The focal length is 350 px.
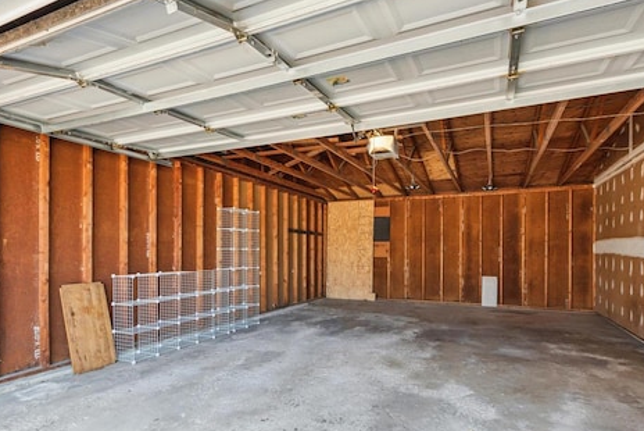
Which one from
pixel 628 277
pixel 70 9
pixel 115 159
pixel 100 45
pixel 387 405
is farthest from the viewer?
pixel 628 277

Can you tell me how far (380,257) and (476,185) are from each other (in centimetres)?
305

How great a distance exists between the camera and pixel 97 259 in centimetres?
427

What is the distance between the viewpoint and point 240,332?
545 centimetres

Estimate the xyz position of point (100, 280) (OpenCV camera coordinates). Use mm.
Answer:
(-2677, 797, 4276)

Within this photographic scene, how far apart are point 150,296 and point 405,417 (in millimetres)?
3732

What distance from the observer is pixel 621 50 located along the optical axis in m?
2.17

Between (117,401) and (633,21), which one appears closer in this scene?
(633,21)

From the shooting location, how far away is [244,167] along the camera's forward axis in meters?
6.45

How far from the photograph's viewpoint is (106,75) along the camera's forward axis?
2541 millimetres

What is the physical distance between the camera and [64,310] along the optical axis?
12.5 feet

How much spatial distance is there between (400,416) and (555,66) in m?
2.69

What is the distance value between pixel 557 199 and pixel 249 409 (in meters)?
8.20

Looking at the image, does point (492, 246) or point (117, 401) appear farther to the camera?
point (492, 246)

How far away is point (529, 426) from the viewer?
2450 millimetres

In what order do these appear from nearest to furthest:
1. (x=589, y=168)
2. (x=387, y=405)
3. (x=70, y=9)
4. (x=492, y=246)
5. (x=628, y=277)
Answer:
(x=70, y=9)
(x=387, y=405)
(x=628, y=277)
(x=589, y=168)
(x=492, y=246)

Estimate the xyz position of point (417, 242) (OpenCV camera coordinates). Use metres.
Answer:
(2.54, 0.75, 9.35)

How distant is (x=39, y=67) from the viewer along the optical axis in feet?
8.02

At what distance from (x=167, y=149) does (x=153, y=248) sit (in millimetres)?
1360

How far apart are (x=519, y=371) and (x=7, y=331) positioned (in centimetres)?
519

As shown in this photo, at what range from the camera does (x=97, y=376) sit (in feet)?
11.8

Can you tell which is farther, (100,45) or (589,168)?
(589,168)

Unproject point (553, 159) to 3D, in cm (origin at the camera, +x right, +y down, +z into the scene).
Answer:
(453, -107, 693)
